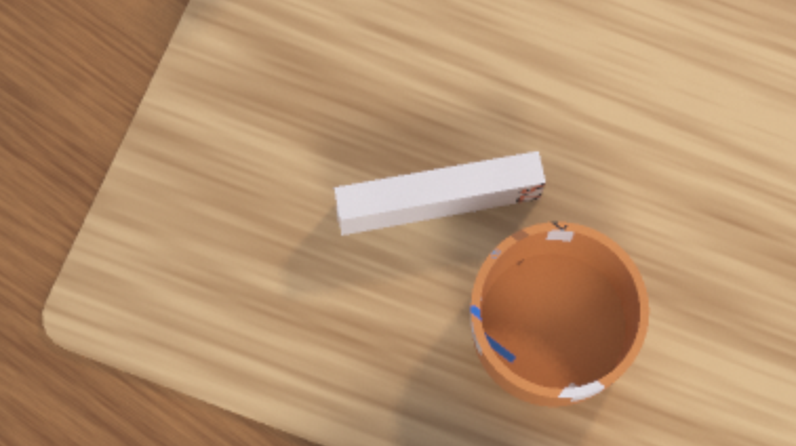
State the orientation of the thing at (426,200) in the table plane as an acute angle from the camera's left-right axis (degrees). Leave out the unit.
11
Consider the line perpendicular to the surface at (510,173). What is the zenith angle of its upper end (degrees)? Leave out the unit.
0
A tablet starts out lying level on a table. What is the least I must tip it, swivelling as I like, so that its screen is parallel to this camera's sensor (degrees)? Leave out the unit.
16
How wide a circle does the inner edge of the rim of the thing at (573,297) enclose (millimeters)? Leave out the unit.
50
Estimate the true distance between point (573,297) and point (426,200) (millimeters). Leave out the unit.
58
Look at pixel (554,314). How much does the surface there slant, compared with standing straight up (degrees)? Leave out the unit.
90
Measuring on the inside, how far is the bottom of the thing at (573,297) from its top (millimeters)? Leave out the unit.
23
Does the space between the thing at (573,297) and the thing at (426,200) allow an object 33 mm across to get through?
No
